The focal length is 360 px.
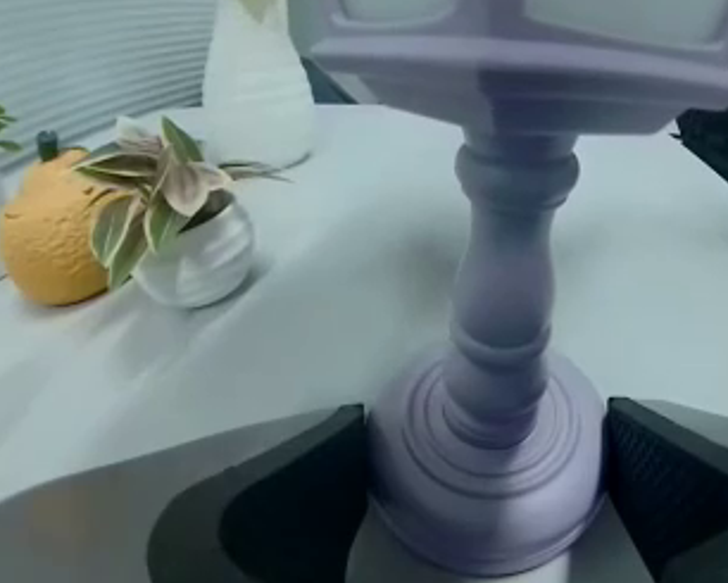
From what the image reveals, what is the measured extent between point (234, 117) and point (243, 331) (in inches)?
8.36

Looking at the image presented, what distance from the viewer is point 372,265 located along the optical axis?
7.68 inches

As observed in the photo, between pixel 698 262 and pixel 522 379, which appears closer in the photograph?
pixel 522 379

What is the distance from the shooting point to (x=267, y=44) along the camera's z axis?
27.2cm

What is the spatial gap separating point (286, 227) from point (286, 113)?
5.26 inches

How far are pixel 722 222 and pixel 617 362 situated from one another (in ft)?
0.624

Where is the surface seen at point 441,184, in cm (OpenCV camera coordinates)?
(5.8, -8.4, 27.1)

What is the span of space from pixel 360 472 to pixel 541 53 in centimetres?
10.2

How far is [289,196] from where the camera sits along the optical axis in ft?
0.926

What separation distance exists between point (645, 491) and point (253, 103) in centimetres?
34.4

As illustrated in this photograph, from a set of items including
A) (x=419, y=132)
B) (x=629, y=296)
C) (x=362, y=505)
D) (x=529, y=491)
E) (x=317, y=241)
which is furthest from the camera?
(x=419, y=132)

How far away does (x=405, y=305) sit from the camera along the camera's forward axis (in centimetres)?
16.7

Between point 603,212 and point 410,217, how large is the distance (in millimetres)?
139

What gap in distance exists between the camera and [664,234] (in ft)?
0.582

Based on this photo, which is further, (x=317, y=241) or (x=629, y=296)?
(x=317, y=241)

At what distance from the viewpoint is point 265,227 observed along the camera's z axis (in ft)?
0.805

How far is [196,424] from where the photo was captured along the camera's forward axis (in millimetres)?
134

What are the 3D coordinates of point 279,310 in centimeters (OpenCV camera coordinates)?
(-3.9, 0.9, 17.7)

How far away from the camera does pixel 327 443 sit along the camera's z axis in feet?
0.262

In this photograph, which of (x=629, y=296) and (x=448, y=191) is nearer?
(x=629, y=296)

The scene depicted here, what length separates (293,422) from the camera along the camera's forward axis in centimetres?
8.6

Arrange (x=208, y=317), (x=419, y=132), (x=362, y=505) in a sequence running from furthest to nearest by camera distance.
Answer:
(x=419, y=132)
(x=208, y=317)
(x=362, y=505)

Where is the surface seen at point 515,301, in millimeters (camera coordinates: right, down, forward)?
(24, 2, 56)
